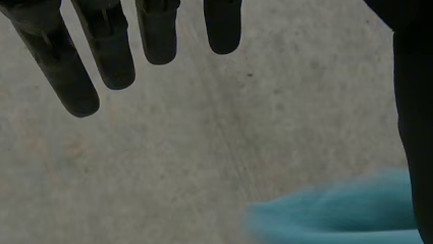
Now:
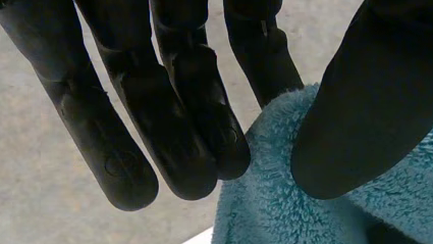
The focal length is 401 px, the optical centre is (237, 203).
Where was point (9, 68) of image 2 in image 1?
[59, 185]
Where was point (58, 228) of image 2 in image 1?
out of view
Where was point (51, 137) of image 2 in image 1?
out of view
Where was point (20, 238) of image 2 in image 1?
out of view
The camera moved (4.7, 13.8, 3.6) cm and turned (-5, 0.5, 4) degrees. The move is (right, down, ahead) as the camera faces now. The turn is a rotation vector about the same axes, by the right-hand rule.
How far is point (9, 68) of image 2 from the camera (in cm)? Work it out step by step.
Match in image 1: (59, 185)
Lens distortion: small
Corrected for the turn = (59, 185) rotated by (5, -0.5, -4) degrees = (52, 162)
Parallax in y = 162 - 68 = 94 px
Pixels from centre = 162 - 203 = -41 px
Depth = (focal length × move down - pixels from centre × move ahead) / parallax = (401 × 13.8 - (-41) × 3.6) / 94 = (5533.8 - (-147.6)) / 94 = 5681.4 / 94 = 60.4 cm
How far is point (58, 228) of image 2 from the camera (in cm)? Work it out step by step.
Match in image 1: out of view, so can't triangulate
Depth by eye ≈ 64.3 cm
